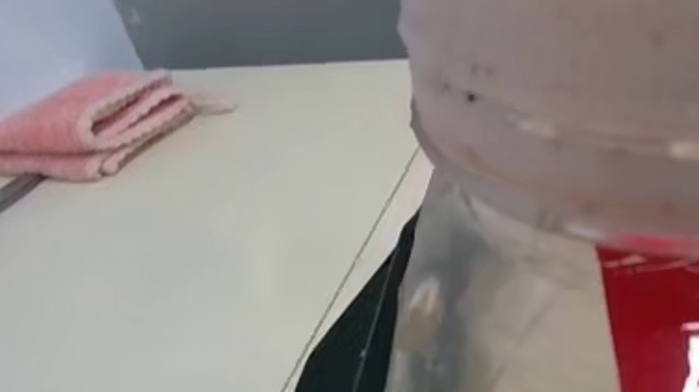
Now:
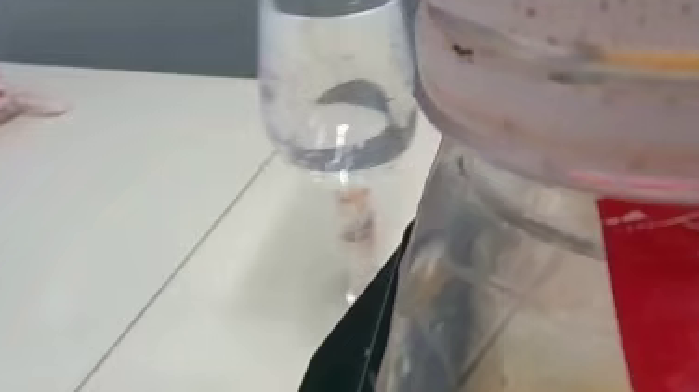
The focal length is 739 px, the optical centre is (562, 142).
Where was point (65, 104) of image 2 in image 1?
[235, 102]
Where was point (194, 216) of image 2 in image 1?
[365, 195]
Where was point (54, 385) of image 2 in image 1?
[270, 357]
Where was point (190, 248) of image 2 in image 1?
[366, 224]
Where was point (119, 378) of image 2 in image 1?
hidden
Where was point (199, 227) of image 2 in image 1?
[372, 205]
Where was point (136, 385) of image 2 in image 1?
hidden
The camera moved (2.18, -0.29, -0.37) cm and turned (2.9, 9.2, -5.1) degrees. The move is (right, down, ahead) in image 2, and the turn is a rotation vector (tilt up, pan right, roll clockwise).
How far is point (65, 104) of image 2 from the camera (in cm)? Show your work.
In image 1: (235, 102)
Lens distortion: too large to triangulate
Depth by eye ≈ 57.0 cm
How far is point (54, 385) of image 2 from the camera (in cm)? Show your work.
In image 1: (270, 357)
Lens distortion: too large to triangulate
Depth by eye ≈ 32.7 cm
